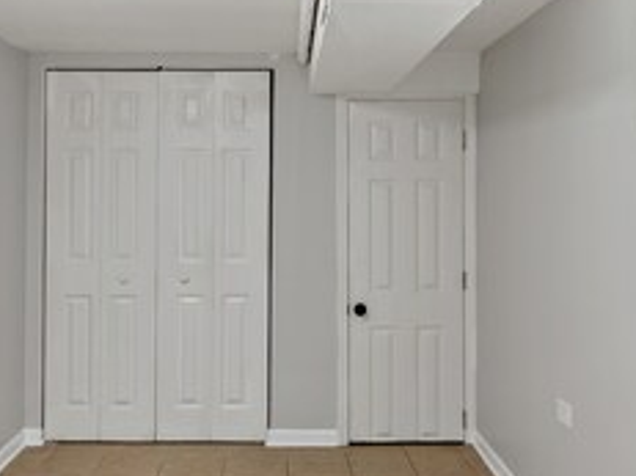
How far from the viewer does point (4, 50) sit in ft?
16.8

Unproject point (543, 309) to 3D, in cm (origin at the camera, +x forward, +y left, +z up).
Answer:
(433, -104, -32)

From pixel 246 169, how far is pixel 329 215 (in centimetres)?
59

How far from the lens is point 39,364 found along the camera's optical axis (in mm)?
5674

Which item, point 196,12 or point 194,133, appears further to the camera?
point 194,133

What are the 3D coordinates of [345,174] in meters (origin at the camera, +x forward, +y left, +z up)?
(5.69, -0.16, 0.40)

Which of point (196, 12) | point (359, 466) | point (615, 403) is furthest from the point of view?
point (359, 466)

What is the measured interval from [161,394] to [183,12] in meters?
2.49

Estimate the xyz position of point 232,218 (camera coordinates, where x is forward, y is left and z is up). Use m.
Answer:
(5.70, 0.53, 0.13)

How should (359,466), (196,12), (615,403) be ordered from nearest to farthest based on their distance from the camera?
(615,403)
(196,12)
(359,466)

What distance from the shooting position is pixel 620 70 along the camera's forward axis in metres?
3.30

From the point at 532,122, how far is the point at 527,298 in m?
0.86

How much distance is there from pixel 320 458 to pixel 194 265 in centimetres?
138

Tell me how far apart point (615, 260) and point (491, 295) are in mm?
1996

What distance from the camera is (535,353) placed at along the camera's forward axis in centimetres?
447

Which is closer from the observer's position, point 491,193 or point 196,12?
point 196,12

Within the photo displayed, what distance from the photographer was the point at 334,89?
5.16 meters

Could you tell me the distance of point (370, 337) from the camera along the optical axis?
18.9 feet

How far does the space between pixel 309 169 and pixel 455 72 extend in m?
1.06

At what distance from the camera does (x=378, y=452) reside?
5621 mm

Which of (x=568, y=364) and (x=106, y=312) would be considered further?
(x=106, y=312)

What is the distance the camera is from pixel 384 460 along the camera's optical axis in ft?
17.9

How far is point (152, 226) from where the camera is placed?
568 cm
